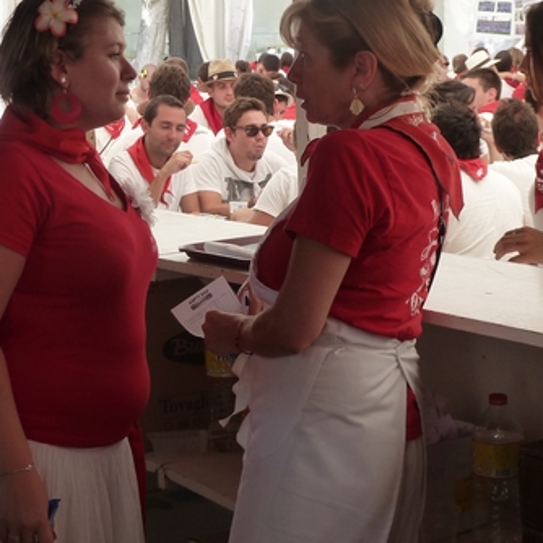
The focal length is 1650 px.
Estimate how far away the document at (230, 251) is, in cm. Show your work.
Opposite edges: (203, 249), (255, 251)
True span: about 11.2 cm
Span in pixels = sqrt((255 - 203)^2 + (251 - 249)^2) = 52 px
Distance = focal length * true span / span in pixels = 1650 * 11.2 / 52 = 355.4 cm
